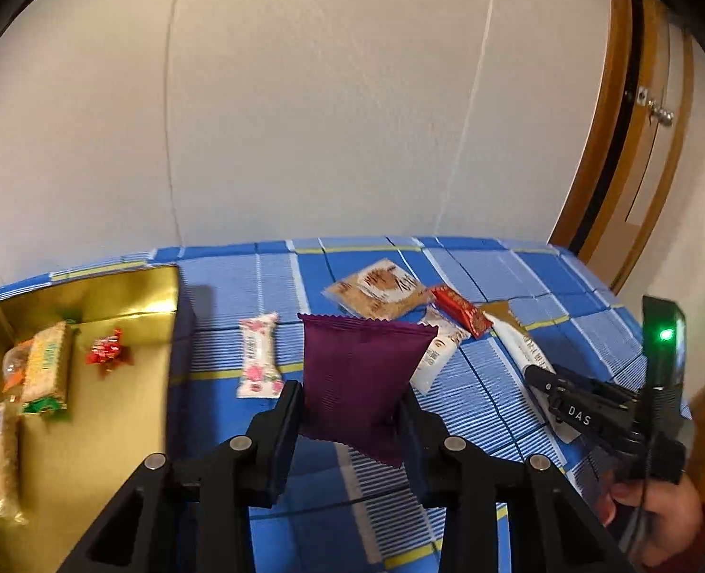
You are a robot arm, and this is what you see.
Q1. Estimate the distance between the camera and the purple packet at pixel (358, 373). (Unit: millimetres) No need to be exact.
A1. 97mm

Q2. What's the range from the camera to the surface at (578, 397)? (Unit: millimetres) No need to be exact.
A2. 144mm

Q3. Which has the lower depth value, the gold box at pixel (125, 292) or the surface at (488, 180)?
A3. the gold box at pixel (125, 292)

